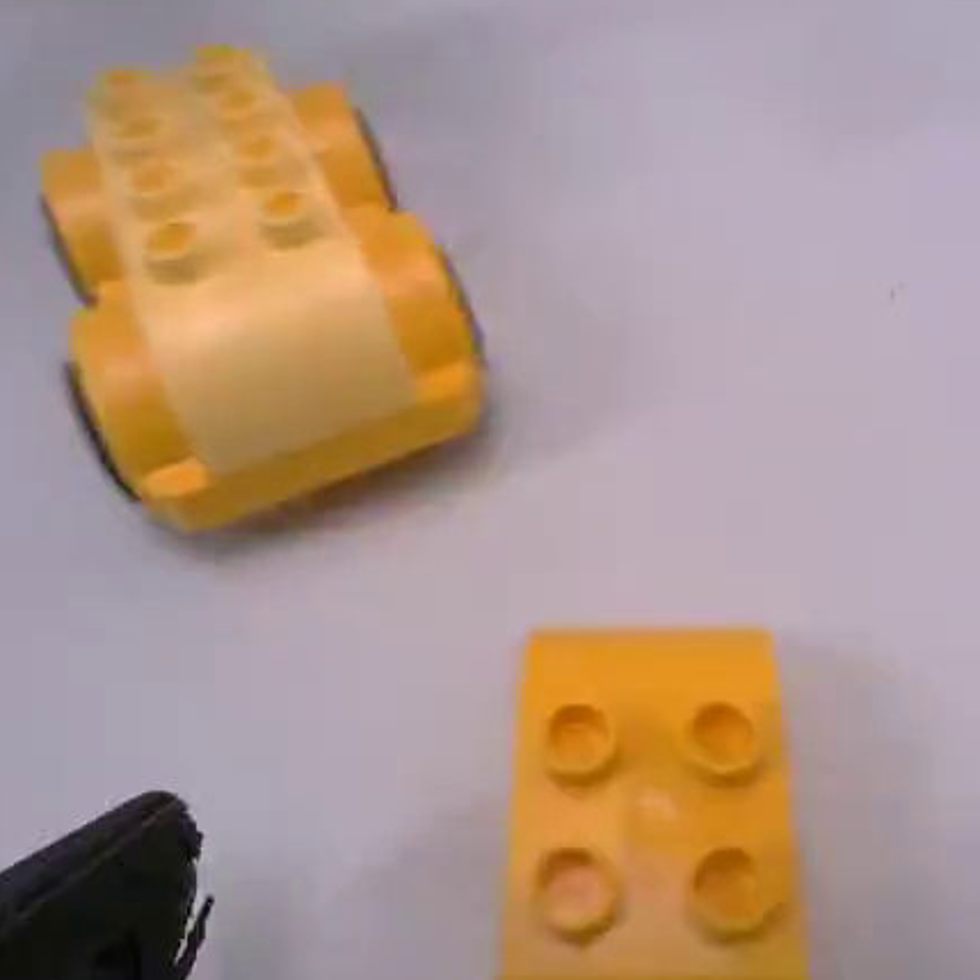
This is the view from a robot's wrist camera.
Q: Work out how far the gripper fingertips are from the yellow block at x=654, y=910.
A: Approximately 0.008 m.
